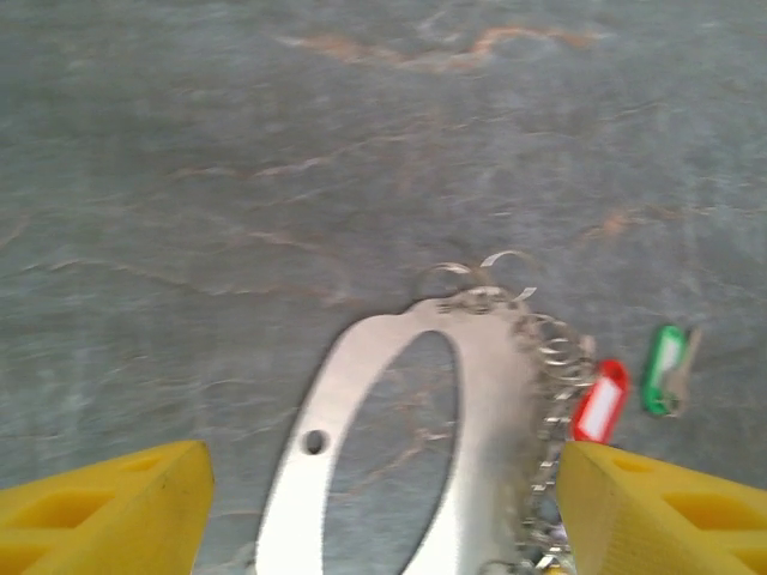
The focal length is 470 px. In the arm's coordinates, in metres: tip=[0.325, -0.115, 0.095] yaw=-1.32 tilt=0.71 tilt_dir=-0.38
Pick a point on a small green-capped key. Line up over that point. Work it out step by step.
Small green-capped key: pixel (666, 352)
Spot straight below the gripper: (280, 407)
Offset right in the image ≈ 0.207 m
Offset up in the image ≈ 0.014 m
Image right, in the arm's axes = (cos(yaw), sin(yaw)) = (cos(-1.32), sin(-1.32)) = (0.248, -0.969)
Image up, in the arm's axes = (-sin(yaw), cos(yaw)) = (0.969, 0.248)
Move = offset right × image right + offset up × image up = 0.207 × (0.248, -0.969) + 0.014 × (0.969, 0.248) = (0.065, -0.197) m
Target = tip + move = (0.325, -0.115) + (0.065, -0.197) = (0.390, -0.312) m
Length of the move = √(0.065² + (-0.197)²) = 0.207 m
Lined up before moving (within 0.02 m)? 0.207 ≥ 0.02, so no
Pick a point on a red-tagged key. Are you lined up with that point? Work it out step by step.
Red-tagged key: pixel (597, 413)
Spot straight below the gripper: (280, 407)
Offset right in the image ≈ 0.152 m
Offset up in the image ≈ -0.014 m
Image right, in the arm's axes = (cos(yaw), sin(yaw)) = (cos(-1.32), sin(-1.32)) = (0.248, -0.969)
Image up, in the arm's axes = (-sin(yaw), cos(yaw)) = (0.969, 0.248)
Move = offset right × image right + offset up × image up = 0.152 × (0.248, -0.969) + (-0.014) × (0.969, 0.248) = (0.024, -0.151) m
Target = tip + move = (0.325, -0.115) + (0.024, -0.151) = (0.349, -0.266) m
Length of the move = √(0.024² + (-0.151)²) = 0.153 m
Lined up (within 0.02 m)? 0.153 ≥ 0.02, so no
